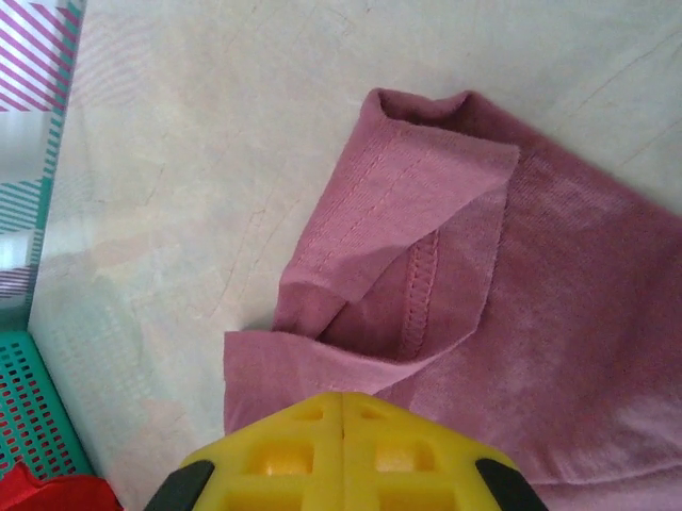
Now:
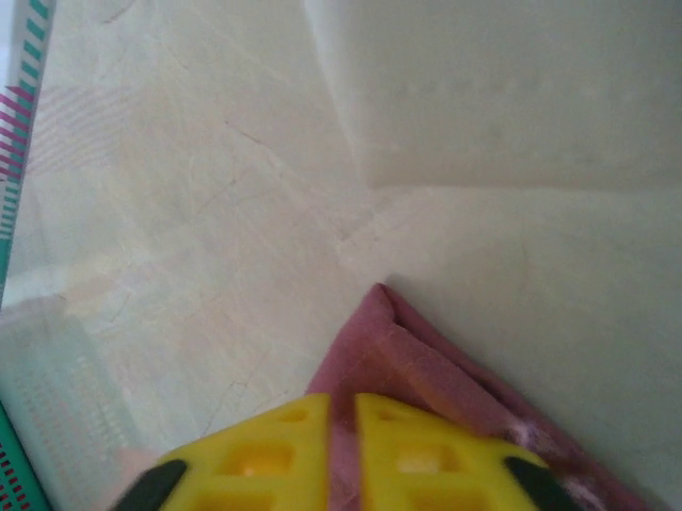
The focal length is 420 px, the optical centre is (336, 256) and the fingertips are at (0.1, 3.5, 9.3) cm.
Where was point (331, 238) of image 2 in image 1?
[333, 27]
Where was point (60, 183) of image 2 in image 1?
[101, 118]
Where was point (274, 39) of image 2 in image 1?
out of view
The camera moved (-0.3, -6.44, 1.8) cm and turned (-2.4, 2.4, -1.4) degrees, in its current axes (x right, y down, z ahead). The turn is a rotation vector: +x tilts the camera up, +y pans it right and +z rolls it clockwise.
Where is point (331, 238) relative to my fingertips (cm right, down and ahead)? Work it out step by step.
In image 1: (333, 27)
Lens distortion: small
With the camera's turn undone = (333, 27) rotated by (2.4, -2.4, 1.4) degrees = (321, 3)
Disparity in y = 3 - 238 = -235 px
Pixels from centre = 3 - 256 = -253 px
Depth = (focal length × move down - pixels from centre × move ahead) / disparity = (420 × (-6.44) - (-253) × 1.8) / (-235) = (-2704.8 - (-455.4)) / (-235) = -2249.4 / (-235) = 9.6 cm
Right of the camera = (x - centre x) × depth / focal length = (331 - 336) × 9.6 / 420 = -0.1 cm
Down from the camera = (y - centre y) × depth / focal length = (238 - 256) × 9.6 / 420 = -0.4 cm
From the fingertips = (right, down, depth) - fingertips = (-0.1, -0.4, 9.6) - (0.1, 3.5, 9.3) = (-0.2, -3.9, 0.3) cm
Would closing now pinch that exact spot? no
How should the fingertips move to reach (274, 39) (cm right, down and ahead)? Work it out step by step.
In image 1: out of view, so can't triangulate
Depth by eye ≈ 8.8 cm
Right of the camera = (x - centre x) × depth / focal length = (274 - 336) × 8.8 / 420 = -1.3 cm
Down from the camera = (y - centre y) × depth / focal length = (39 - 256) × 8.8 / 420 = -4.5 cm
From the fingertips = (right, down, depth) - fingertips = (-1.3, -4.5, 8.8) - (0.1, 3.5, 9.3) = (-1.4, -8.0, -0.5) cm
Would closing now pinch that exact spot? no
